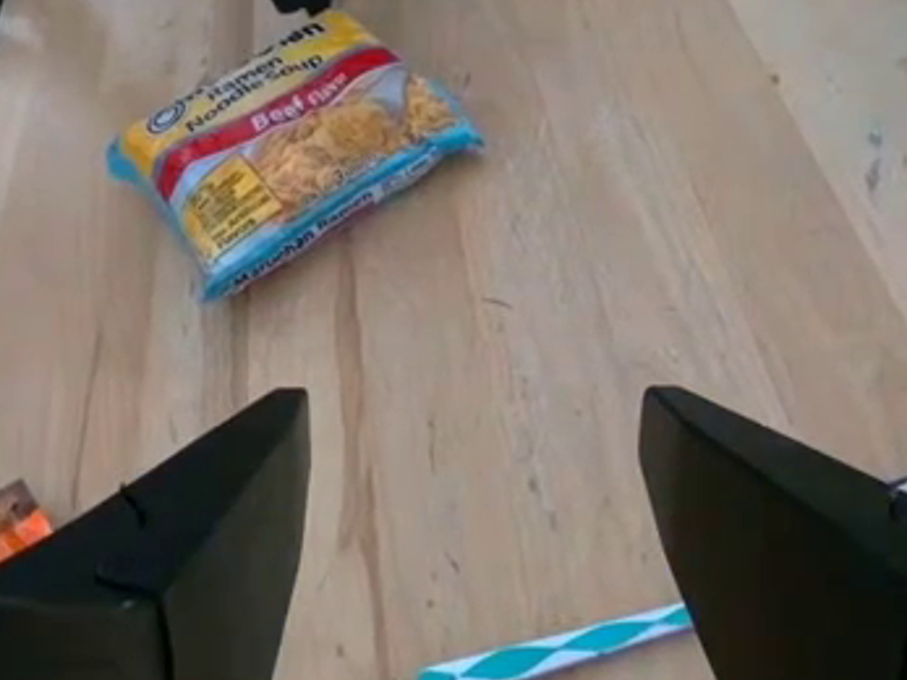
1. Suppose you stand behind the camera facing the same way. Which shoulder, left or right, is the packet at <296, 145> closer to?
Left.
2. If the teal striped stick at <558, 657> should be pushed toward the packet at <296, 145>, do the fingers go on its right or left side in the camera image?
Right.
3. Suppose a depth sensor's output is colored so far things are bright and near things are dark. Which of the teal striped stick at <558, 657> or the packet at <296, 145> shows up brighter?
The packet.
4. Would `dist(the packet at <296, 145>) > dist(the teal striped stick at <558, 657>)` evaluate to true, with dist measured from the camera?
Yes.
